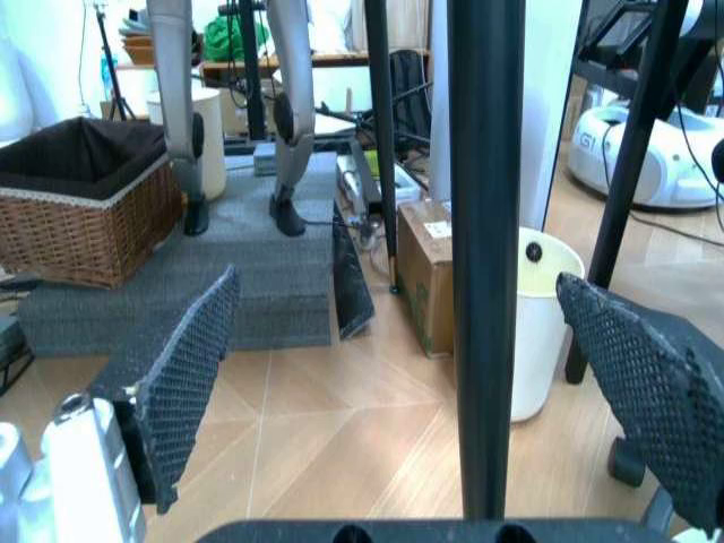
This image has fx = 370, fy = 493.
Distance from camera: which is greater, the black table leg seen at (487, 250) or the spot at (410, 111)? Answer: spot at (410, 111)
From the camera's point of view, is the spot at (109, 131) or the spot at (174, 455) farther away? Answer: spot at (109, 131)
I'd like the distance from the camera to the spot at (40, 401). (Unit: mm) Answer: 813
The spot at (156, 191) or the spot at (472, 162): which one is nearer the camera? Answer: spot at (472, 162)
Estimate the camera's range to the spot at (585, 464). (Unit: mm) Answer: 679
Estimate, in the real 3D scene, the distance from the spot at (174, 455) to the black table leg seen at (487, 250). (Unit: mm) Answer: 224
